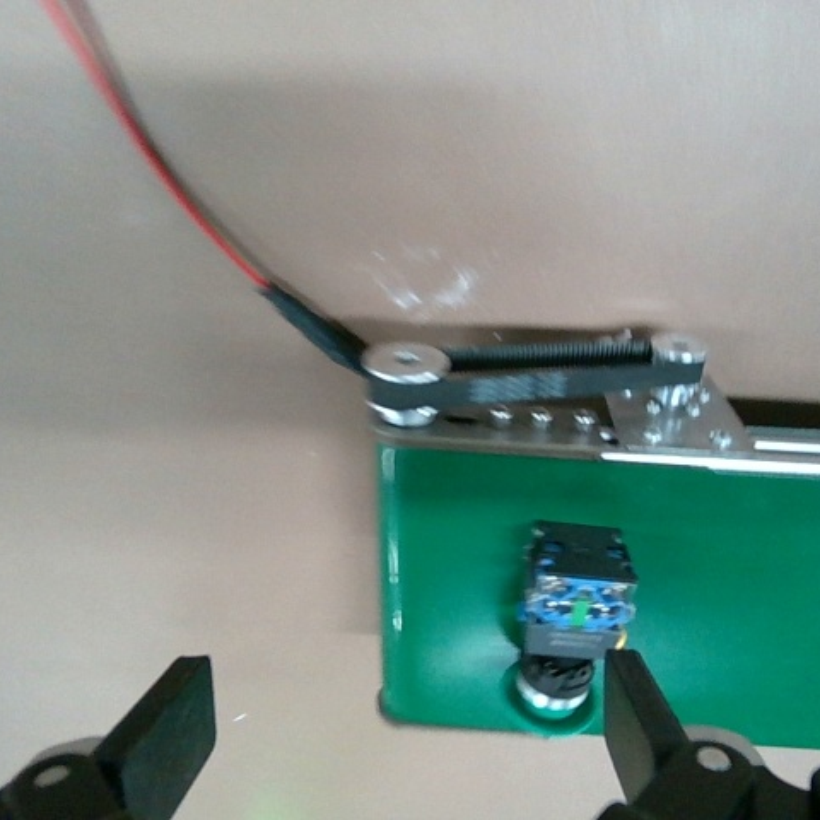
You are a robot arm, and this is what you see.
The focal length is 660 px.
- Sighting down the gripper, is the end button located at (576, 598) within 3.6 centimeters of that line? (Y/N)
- N.
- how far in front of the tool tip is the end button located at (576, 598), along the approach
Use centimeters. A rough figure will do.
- 7 centimeters.
